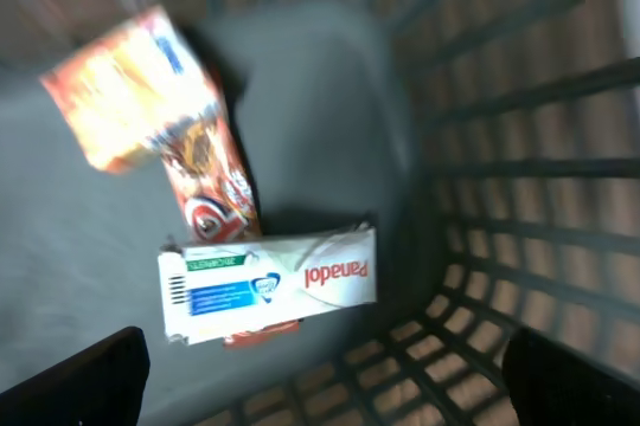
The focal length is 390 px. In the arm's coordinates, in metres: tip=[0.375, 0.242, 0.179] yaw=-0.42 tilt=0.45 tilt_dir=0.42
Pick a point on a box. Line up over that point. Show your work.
Box: pixel (242, 285)
Spot straight below the gripper: (253, 247)
Error right in the image ≈ -0.007 m
Error up in the image ≈ -0.019 m
Image right, in the arm's axes = (cos(yaw), sin(yaw)) = (cos(-0.42), sin(-0.42)) = (0.913, -0.408)
Image up, in the arm's axes = (-sin(yaw), cos(yaw)) = (0.408, 0.913)
Move = error right × image right + error up × image up = -0.007 × (0.913, -0.408) + (-0.019) × (0.408, 0.913) = (-0.014, -0.014) m
New position = tip + move = (0.375, 0.242) + (-0.014, -0.014) = (0.361, 0.228) m
Length of the move = √((-0.014)² + (-0.014)²) = 0.01980 m
Already lined up (within 0.02 m)? 0.01980 < 0.02, so yes
